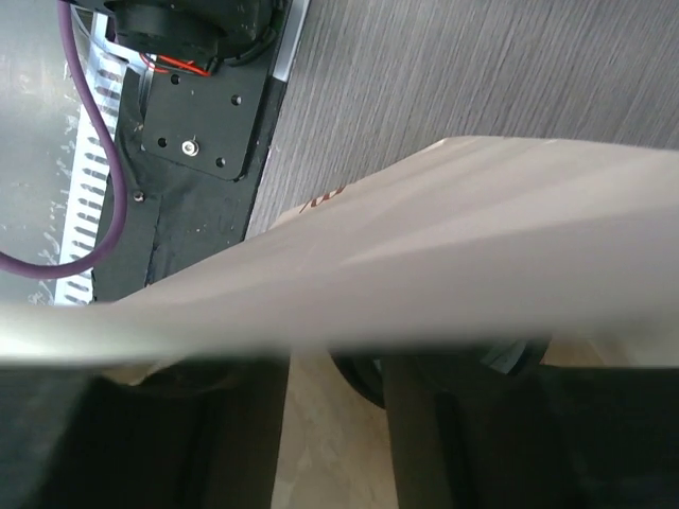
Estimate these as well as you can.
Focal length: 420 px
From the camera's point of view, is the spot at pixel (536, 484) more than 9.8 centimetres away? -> No.
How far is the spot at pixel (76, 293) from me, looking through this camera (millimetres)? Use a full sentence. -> Along the camera's viewing axis, the spot at pixel (76, 293) is 310 millimetres out.
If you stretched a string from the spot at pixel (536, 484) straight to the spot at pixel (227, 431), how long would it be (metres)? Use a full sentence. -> The spot at pixel (536, 484) and the spot at pixel (227, 431) sit about 0.05 metres from each other.
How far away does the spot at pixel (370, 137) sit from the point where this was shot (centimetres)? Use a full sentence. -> Along the camera's viewing axis, the spot at pixel (370, 137) is 26 centimetres out.
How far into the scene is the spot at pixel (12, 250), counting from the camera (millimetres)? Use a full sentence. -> The spot at pixel (12, 250) sits 307 millimetres from the camera.
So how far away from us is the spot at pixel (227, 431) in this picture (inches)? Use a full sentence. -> The spot at pixel (227, 431) sits 3 inches from the camera.
